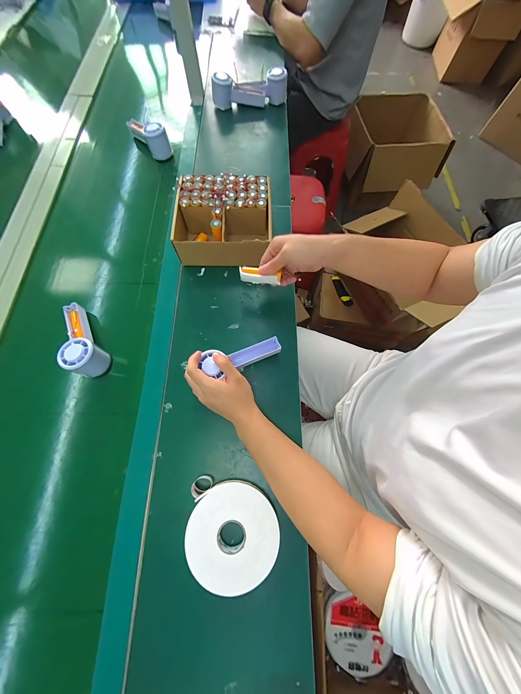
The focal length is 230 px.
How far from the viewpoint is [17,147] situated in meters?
0.715

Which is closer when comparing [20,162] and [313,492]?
[313,492]

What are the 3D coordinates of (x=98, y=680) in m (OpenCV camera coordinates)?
(-0.217, 0.447, 0.312)

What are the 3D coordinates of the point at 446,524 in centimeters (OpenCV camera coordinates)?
(16.0, 15.3, 20.0)

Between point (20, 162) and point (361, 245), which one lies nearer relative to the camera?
point (361, 245)

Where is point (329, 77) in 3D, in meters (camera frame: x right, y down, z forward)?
(0.281, -1.092, 0.943)

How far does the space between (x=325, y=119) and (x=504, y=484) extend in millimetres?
1530

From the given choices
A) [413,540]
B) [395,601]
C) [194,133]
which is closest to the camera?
[395,601]

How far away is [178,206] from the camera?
0.468 metres

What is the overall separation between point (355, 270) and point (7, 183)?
1.101 m

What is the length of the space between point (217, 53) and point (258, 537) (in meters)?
1.499

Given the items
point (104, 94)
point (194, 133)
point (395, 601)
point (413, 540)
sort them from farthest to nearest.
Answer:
point (104, 94) > point (194, 133) > point (413, 540) > point (395, 601)

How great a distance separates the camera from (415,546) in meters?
0.244

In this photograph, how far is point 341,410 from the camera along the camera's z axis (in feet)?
1.674

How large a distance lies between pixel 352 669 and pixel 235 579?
683 mm

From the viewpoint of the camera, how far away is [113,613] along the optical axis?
334 mm

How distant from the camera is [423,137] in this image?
1.657 m

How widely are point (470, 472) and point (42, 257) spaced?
119.4 centimetres

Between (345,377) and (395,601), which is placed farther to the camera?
(345,377)

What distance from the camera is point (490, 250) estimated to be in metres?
0.295

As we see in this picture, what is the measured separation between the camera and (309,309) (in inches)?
49.26

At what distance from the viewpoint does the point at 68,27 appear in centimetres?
112.6

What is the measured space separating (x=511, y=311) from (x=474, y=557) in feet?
0.696
